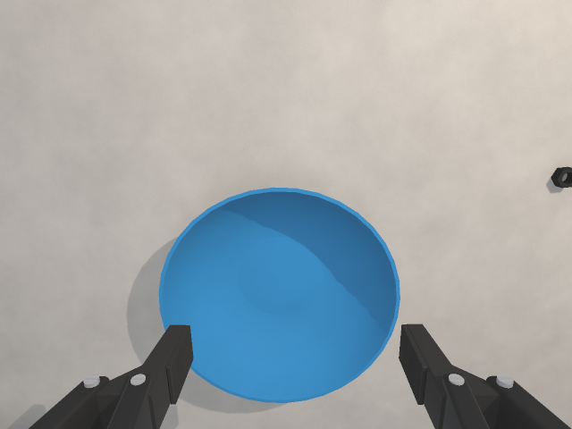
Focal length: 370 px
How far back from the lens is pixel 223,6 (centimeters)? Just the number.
27.9
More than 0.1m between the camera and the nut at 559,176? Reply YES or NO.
YES
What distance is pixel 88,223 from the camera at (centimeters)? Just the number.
32.5
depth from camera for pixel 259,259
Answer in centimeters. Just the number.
33.3
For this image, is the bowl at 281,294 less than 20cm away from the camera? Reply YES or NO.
NO
